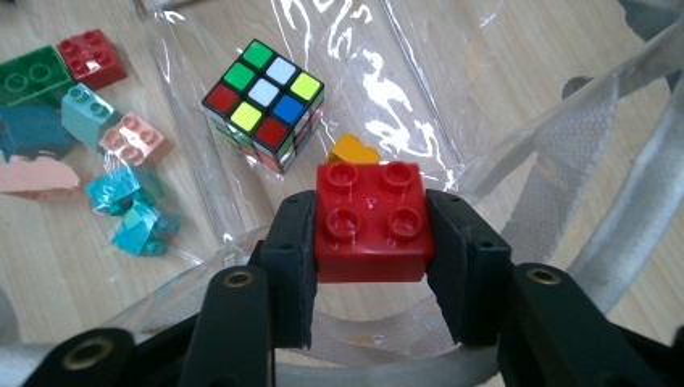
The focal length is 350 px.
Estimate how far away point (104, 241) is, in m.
0.245
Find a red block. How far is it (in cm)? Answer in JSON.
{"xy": [373, 247], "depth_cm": 9.3}
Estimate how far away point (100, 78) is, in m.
0.255
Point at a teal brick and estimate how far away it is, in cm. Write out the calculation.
Pixel: (91, 116)
Opposite edges: (64, 99), (105, 130)
Size in the image = √((105 - 64)² + (130 - 99)²) = 51 px
True size ≈ 3.3 cm
Depth = focal length · true size / size in the image = 350 · 3.3 / 51 = 22.6 cm
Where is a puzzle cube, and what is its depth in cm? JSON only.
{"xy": [262, 104], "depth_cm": 21.6}
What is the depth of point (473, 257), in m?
0.073
